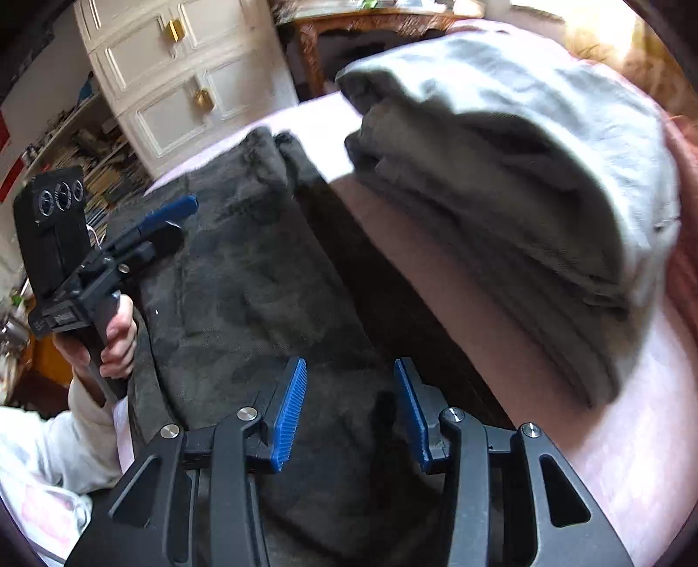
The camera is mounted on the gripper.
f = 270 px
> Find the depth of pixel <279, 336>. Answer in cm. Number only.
15.7
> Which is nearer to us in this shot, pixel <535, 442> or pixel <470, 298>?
pixel <535, 442>
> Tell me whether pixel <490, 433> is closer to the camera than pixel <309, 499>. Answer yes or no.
Yes
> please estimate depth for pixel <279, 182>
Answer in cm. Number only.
21.2
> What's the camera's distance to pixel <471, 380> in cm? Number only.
13.6
